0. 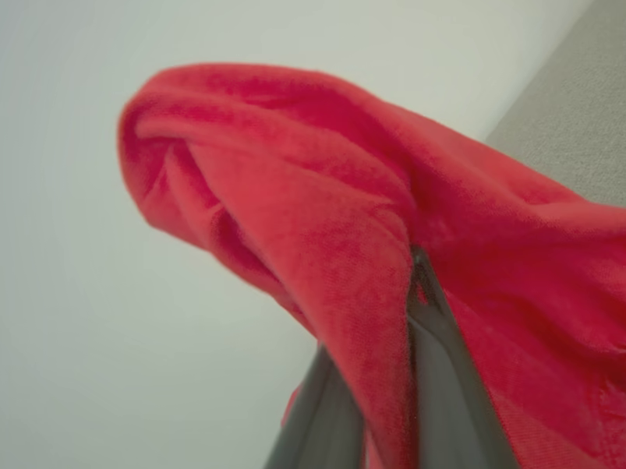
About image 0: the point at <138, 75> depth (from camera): 36.7cm.
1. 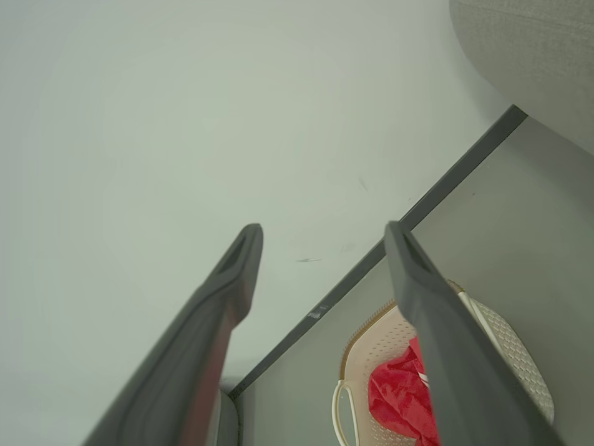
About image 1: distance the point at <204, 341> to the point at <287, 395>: 102.9cm.
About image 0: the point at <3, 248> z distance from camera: 36.4cm.
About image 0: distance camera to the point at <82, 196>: 37.6cm.
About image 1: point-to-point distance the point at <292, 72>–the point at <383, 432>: 60.1cm.
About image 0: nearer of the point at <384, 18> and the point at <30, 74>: The point at <30, 74>.
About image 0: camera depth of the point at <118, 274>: 40.4cm.
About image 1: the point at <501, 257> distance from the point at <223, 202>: 53.4cm.
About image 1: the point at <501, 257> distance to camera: 51.8cm.
